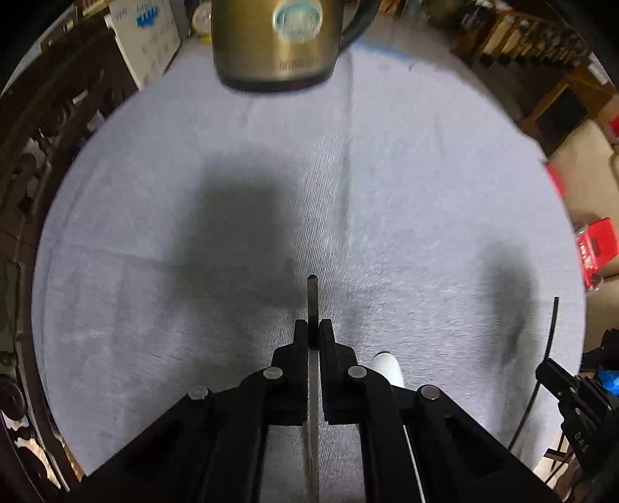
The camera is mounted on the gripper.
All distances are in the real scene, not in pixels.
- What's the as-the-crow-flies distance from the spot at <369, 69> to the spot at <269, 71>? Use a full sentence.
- In the real scene, the spot at <369, 69> and the spot at <269, 71> are separated by 17.4 centimetres, point to point.
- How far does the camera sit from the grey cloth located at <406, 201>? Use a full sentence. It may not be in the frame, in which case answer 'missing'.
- Looking through the camera, the grey cloth located at <406, 201> is about 21.0 centimetres away.
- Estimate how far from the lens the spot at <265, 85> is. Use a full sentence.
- Along the camera's viewing axis, the spot at <265, 85> is 22.1 centimetres out.
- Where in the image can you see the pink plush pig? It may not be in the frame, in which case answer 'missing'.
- missing
